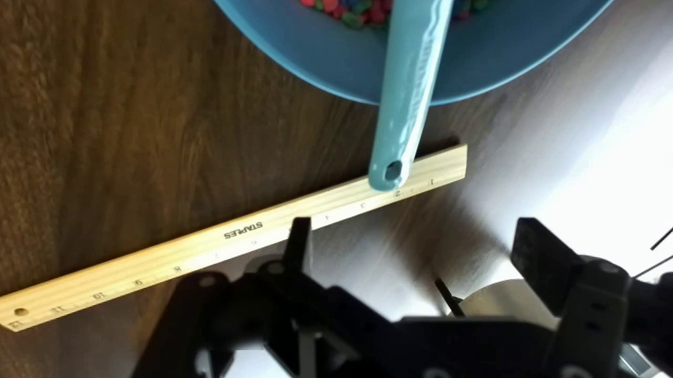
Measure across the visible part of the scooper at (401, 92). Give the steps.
Actual size ≈ 1.9 cm
Edge pixels: (381, 89), (431, 98)
Apparent size = √((431 − 381)² + (98 − 89)²) = 51 px
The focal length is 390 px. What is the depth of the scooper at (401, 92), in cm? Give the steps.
Depth = focal length × actual size / apparent size = 390 × 1.9 / 51 = 14.5 cm
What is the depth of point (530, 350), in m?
0.09
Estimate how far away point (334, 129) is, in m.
0.22
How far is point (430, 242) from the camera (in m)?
0.32
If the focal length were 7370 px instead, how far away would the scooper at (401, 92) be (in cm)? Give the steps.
Depth = focal length × actual size / apparent size = 7370 × 1.9 / 51 = 274.6 cm
